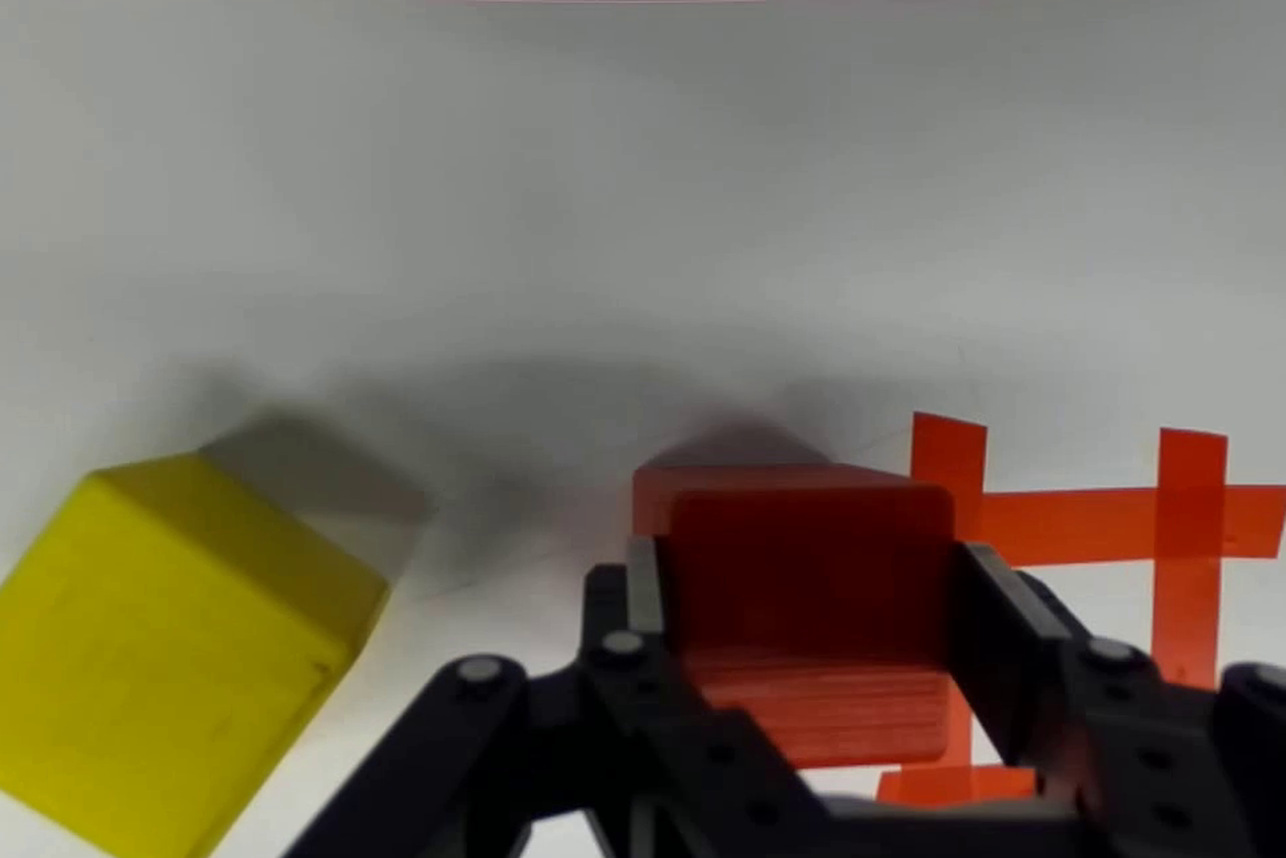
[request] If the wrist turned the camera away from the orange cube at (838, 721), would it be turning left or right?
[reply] left
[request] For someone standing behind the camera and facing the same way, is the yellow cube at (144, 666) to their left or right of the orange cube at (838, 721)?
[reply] left
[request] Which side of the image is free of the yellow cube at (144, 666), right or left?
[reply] right
